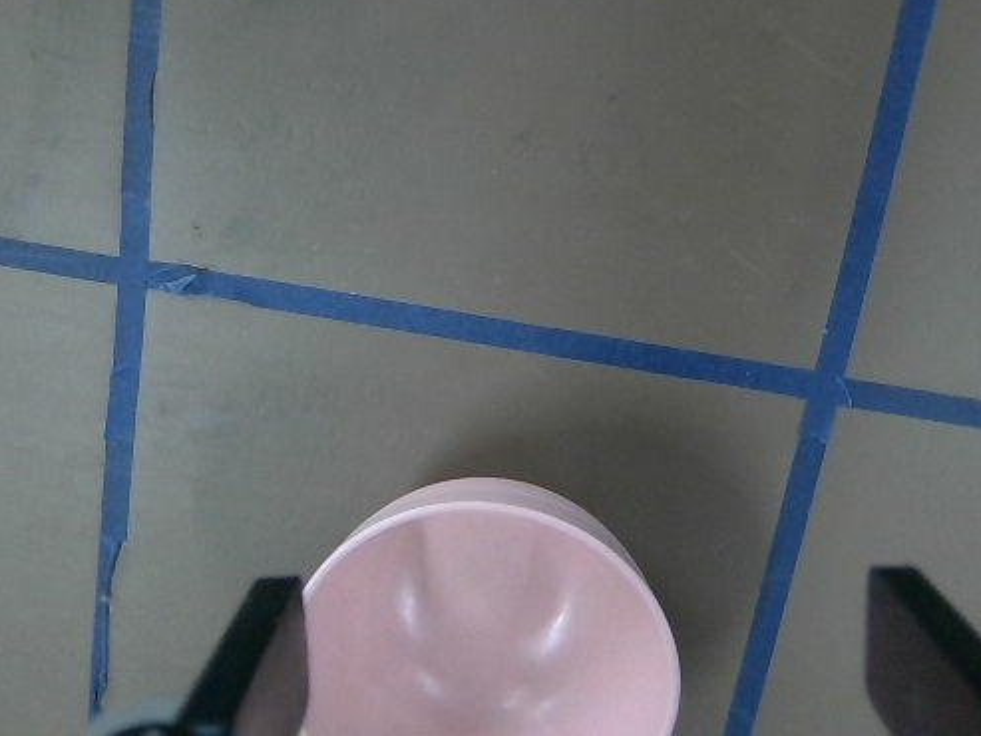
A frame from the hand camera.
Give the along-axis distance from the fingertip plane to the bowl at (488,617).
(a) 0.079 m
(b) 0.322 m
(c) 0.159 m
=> c
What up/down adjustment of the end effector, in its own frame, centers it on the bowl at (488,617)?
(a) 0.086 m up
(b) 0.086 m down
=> b
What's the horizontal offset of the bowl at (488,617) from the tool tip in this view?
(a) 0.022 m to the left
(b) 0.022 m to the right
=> a
